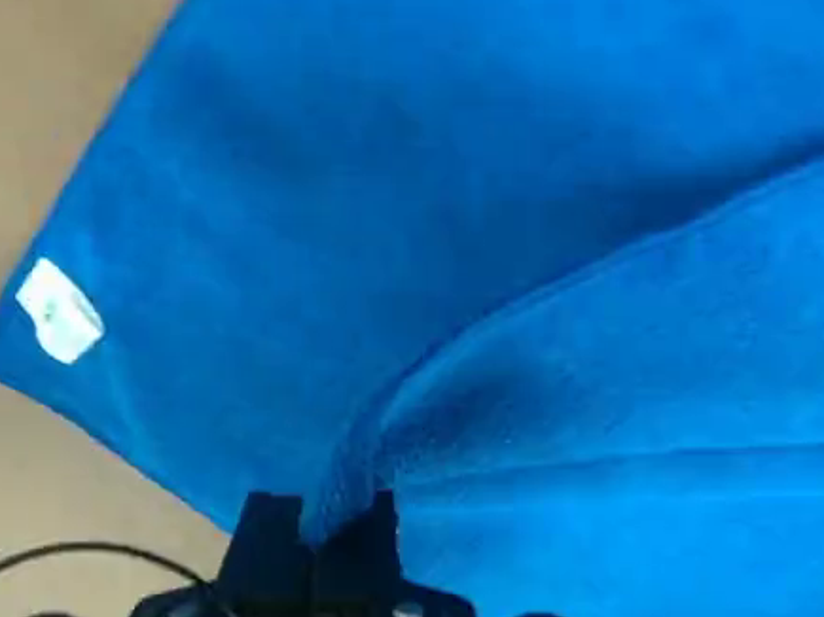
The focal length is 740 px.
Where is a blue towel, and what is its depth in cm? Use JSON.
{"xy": [571, 161], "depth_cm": 21.6}
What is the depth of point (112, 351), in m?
0.270
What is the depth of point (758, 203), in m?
0.205
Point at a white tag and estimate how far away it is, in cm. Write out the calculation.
Pixel: (59, 311)
Endpoints: (24, 282), (90, 347)
Size in pixels = sqrt((90 - 24)^2 + (347 - 282)^2) = 93 px
True size ≈ 3.3 cm
Distance from the camera = focal length * true size / size in pixels = 740 * 3.3 / 93 = 26.3 cm
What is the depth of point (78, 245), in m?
0.255
